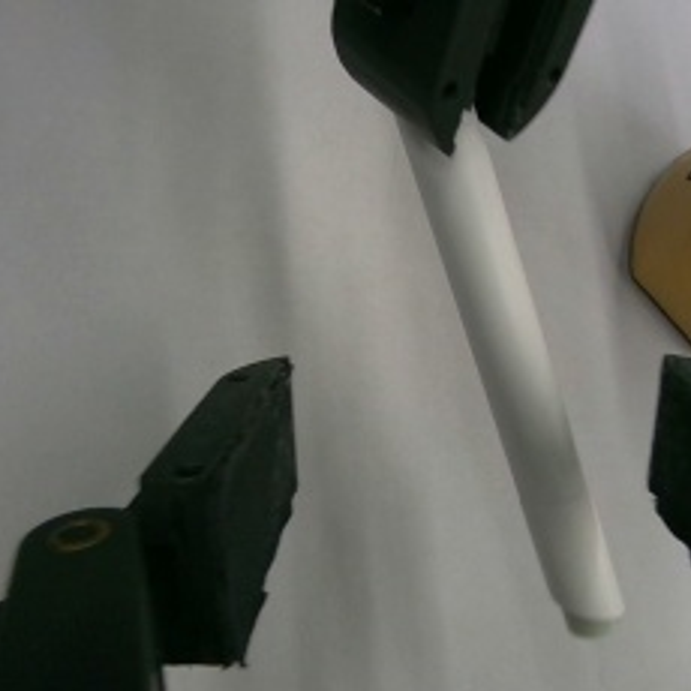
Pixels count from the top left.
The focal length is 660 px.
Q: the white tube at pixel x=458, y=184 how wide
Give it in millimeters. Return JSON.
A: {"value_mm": 11}
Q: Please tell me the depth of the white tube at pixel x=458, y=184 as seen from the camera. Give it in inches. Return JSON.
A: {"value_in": 4.0}
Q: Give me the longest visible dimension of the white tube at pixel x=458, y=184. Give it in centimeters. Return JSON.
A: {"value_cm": 8.6}
